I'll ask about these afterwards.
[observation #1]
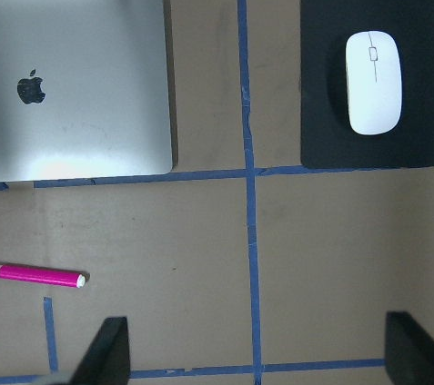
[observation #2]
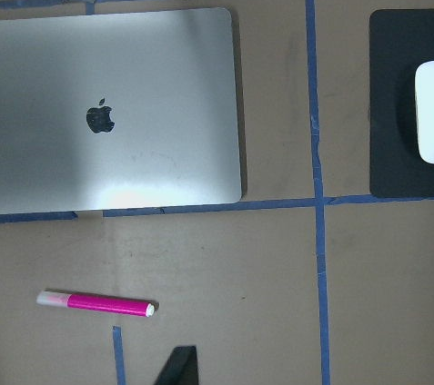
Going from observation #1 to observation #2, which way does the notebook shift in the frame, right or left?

right

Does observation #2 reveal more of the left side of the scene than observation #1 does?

yes

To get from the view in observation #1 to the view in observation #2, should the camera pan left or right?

left

